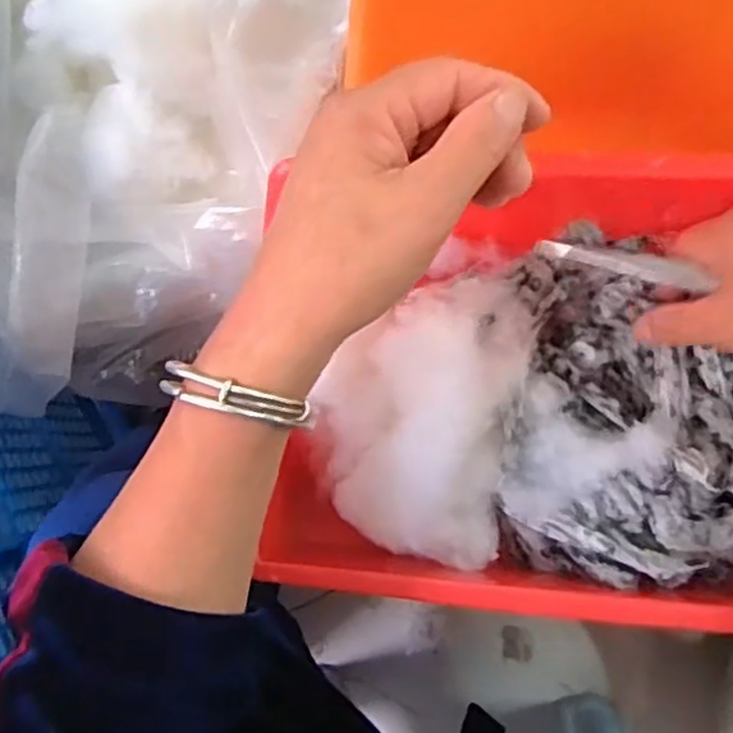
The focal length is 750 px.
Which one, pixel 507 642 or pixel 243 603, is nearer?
pixel 243 603

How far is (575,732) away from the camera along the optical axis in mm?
736

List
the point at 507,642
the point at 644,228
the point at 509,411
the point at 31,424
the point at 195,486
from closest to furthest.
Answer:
the point at 195,486
the point at 509,411
the point at 644,228
the point at 31,424
the point at 507,642

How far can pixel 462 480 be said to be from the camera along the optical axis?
42.9 cm

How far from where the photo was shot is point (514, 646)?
79.8 centimetres

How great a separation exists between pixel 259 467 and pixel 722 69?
1.100ft

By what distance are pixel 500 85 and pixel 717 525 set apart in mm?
278

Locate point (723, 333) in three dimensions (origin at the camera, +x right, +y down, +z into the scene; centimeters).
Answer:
(17.0, -1.2, 40.3)

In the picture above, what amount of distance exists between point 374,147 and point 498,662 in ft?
2.164

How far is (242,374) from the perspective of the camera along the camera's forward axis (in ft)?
0.914

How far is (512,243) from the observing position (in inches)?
20.29

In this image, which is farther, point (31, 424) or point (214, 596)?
point (31, 424)

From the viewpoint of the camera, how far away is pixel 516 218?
511mm

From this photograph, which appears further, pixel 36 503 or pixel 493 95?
pixel 36 503

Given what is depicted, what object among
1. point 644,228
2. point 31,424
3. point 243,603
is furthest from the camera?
point 31,424

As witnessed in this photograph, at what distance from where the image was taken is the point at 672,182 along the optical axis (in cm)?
46.2

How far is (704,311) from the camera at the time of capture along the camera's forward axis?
0.412m

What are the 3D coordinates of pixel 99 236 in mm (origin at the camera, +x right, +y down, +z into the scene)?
(-188, -89, 516)

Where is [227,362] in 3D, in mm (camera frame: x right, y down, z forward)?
(-54, 0, 281)

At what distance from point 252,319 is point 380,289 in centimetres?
4.8

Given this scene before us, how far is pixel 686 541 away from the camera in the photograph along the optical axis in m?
0.432

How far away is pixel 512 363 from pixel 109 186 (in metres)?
0.290

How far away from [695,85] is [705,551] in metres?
0.253
